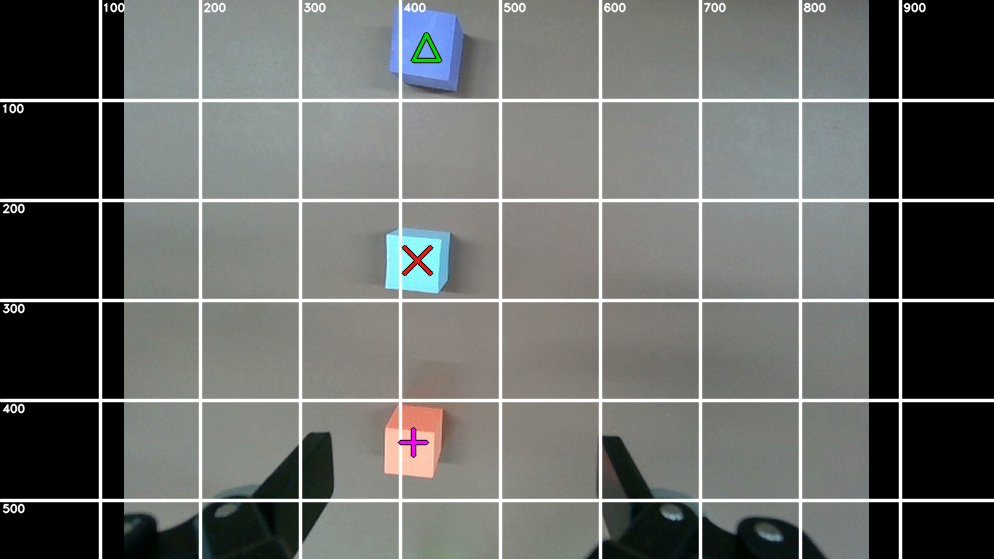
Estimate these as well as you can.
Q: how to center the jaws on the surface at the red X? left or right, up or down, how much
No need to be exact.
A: Left by 74 millimeters; up by 45 millimeters.
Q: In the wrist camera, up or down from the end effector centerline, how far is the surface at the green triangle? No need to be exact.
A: Up by 253 millimeters.
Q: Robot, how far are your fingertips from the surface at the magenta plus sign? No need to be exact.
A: 413 millimeters.
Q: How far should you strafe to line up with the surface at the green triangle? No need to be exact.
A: Left by 56 millimeters.
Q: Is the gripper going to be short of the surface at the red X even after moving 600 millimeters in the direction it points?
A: No.
